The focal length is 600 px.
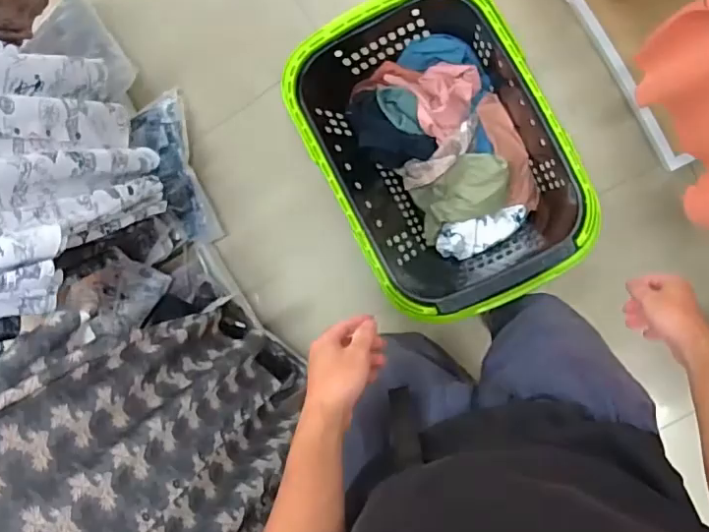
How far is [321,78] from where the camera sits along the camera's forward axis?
1011mm

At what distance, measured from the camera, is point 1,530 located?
0.456 metres

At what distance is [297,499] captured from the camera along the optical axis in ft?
1.594

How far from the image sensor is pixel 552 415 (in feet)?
1.640

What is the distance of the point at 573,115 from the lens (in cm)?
139.3

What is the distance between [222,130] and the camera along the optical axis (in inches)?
59.29
